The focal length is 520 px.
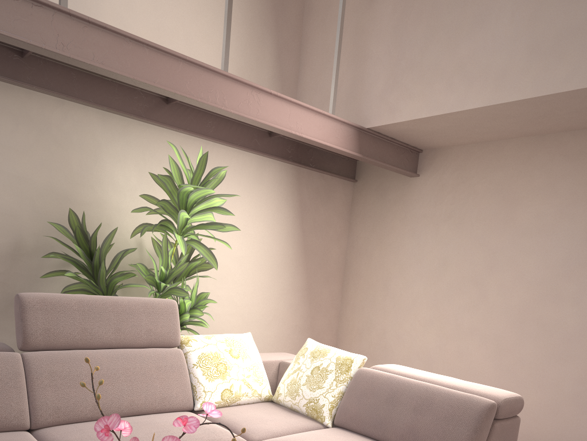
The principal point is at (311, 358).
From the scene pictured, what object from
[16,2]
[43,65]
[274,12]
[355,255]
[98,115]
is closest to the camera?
[16,2]

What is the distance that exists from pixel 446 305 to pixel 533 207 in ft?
3.06

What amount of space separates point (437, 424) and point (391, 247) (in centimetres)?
251

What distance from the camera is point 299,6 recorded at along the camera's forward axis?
13.7ft

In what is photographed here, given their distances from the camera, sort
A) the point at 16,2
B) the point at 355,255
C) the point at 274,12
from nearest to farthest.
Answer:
the point at 16,2 < the point at 274,12 < the point at 355,255

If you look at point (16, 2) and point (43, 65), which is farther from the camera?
point (43, 65)

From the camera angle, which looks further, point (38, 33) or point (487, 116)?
point (487, 116)

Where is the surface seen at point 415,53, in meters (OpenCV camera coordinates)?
(0.69, -2.02, 3.43)

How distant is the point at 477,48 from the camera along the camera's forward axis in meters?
3.11

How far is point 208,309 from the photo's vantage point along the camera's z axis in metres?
3.99

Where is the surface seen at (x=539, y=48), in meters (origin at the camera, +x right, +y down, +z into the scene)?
(1.25, -1.70, 2.84)

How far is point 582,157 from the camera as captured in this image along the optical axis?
3.34 m

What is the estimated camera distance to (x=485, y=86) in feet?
10.1

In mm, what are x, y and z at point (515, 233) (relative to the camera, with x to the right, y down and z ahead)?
(1446, -889, 3683)

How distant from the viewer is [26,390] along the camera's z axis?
224cm

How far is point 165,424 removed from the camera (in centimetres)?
242

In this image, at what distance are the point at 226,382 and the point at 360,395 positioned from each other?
0.74 meters

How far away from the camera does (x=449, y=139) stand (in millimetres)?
3852

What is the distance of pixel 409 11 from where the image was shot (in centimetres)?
346

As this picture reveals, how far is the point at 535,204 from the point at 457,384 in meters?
1.80

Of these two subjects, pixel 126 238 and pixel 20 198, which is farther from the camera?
pixel 126 238

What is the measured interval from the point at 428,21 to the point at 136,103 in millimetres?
1953

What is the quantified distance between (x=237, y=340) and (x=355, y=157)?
1.74m
